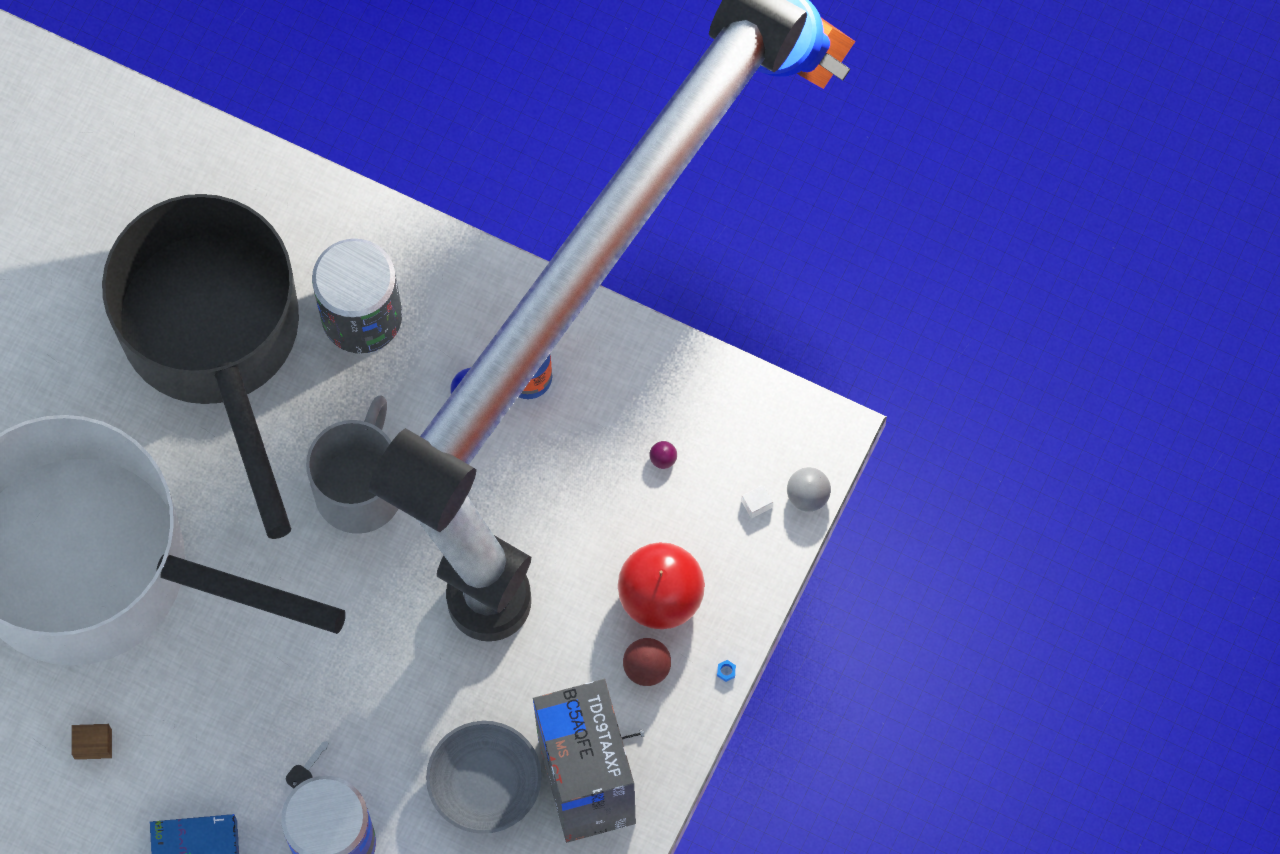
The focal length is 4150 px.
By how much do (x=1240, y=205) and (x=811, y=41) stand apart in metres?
1.296

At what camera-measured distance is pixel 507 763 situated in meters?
3.653

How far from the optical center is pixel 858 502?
15.058ft

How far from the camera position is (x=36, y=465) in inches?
146.94

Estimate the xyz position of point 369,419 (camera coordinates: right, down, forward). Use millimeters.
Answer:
(-240, -7, 3677)

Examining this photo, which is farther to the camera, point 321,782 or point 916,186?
point 916,186

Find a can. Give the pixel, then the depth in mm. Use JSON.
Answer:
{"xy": [327, 818], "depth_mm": 3532}

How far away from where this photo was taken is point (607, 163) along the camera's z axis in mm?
4713

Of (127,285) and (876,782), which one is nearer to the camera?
(127,285)

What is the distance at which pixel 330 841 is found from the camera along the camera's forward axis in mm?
3526

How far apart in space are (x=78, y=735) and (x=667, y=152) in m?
0.772

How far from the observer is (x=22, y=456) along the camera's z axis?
3698 mm

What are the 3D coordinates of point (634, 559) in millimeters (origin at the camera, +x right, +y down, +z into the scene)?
(-5, 117, 3651)

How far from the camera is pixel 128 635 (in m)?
3.650

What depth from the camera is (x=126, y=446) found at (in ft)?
12.008

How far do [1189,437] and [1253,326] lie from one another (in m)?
0.151

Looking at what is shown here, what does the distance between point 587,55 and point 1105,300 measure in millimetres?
655
